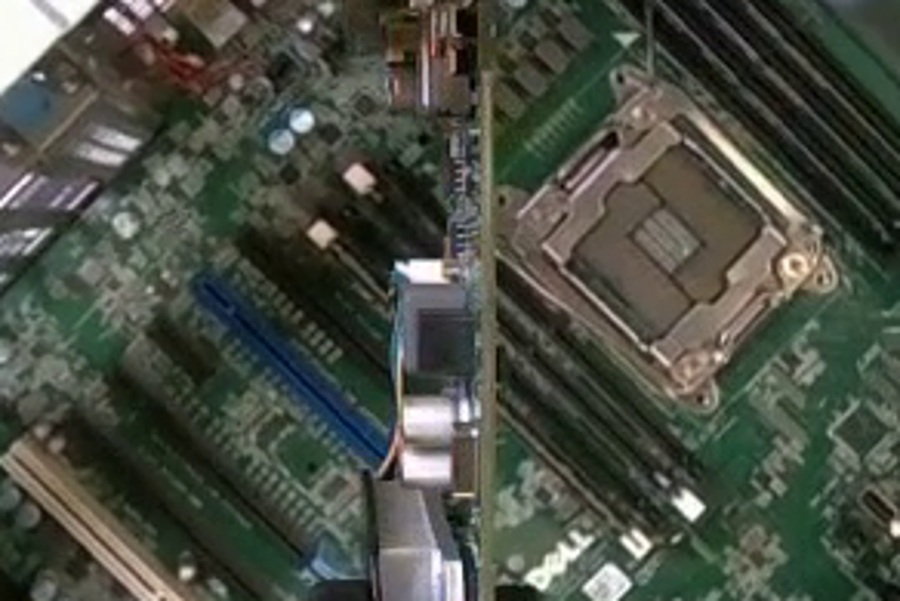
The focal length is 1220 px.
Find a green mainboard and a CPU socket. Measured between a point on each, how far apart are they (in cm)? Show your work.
Green mainboard: pixel (855, 396), depth ≈ 40.0 cm
CPU socket: pixel (658, 235), depth ≈ 39.6 cm
Offset across the image ≈ 8.5 cm
Depth offset = 40.0 - 39.6 = 0.4 cm
Total distance = sqrt(offset across the image^2 + depth offset^2) = sqrt(8.5^2 + 0.4^2) = 8.5 cm
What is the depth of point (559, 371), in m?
0.397
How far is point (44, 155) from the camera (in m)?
0.295
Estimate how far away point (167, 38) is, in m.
0.370
